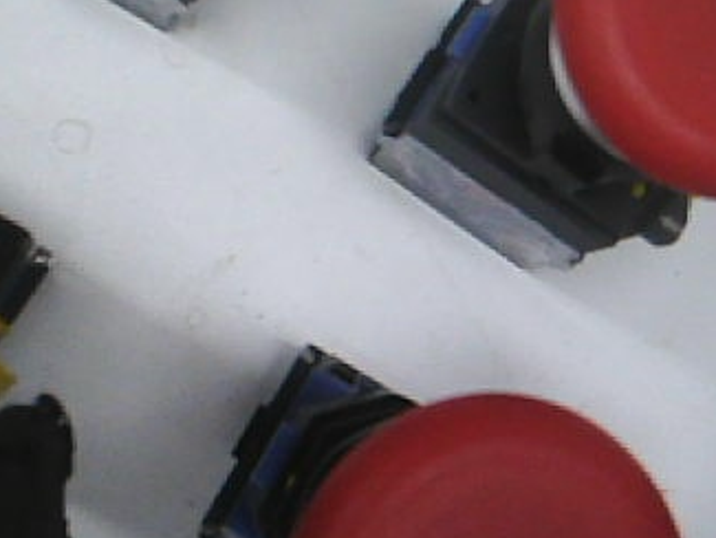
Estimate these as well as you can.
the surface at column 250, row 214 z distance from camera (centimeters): 17.1
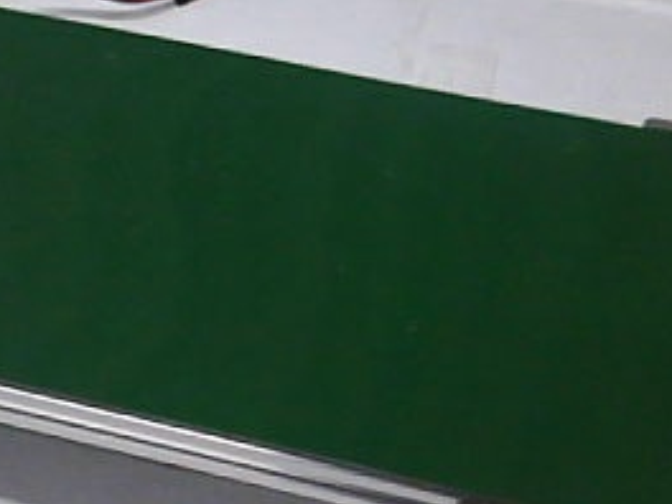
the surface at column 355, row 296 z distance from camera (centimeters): 37.3
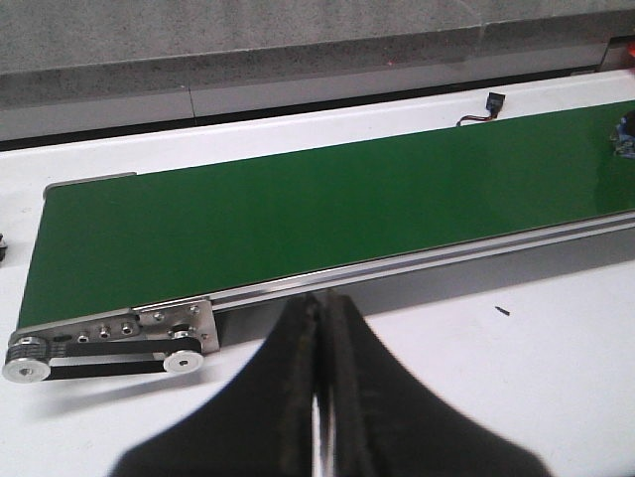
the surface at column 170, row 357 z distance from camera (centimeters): 34.2
